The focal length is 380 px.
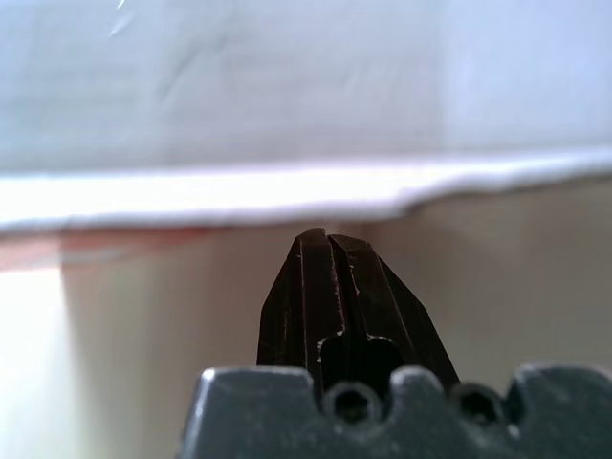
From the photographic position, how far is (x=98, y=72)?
12.5 centimetres

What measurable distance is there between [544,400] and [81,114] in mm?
144

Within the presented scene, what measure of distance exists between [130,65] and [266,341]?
0.357ft

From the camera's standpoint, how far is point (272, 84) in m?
0.12

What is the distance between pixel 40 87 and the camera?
125 mm

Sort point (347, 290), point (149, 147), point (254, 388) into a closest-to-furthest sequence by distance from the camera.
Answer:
point (254, 388)
point (347, 290)
point (149, 147)

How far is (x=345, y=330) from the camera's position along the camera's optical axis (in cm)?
6.3

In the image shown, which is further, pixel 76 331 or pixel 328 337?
pixel 76 331

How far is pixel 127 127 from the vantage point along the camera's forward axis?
0.407 ft

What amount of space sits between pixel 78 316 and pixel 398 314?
12.7cm

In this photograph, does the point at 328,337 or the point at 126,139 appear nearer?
the point at 328,337

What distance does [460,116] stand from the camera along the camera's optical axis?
0.12 metres

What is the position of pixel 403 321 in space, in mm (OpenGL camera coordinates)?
(18, -16, -65)

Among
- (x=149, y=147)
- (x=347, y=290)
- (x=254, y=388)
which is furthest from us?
(x=149, y=147)

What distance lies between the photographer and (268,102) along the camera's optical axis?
0.400ft

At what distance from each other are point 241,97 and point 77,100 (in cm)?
5.6

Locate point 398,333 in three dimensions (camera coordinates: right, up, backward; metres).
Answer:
(0.016, -0.017, -0.063)

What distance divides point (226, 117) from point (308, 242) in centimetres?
6.1

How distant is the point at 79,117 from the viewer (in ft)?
0.41

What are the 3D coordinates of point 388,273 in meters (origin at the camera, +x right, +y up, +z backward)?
(0.018, -0.009, -0.075)

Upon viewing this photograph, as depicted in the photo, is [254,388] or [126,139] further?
[126,139]

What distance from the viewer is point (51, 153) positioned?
12.8 cm
